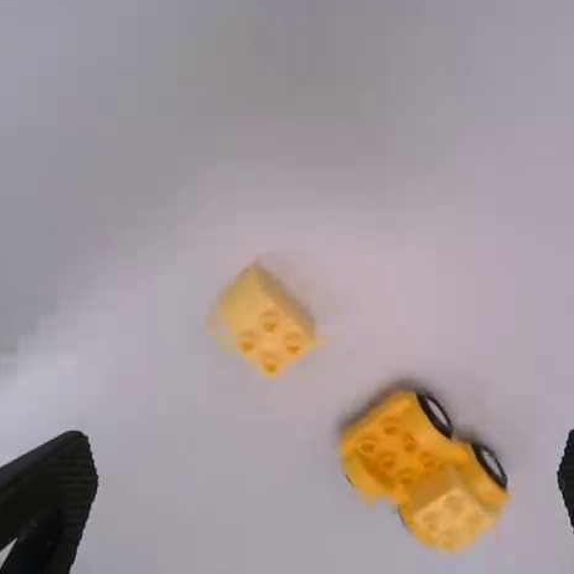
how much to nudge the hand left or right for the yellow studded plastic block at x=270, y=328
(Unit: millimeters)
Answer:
Probably 28 mm to the left.
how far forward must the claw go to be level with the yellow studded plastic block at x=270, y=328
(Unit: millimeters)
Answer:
Around 131 mm to go.
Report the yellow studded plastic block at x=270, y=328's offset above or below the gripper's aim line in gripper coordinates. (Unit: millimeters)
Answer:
The gripper should go 52 mm down.
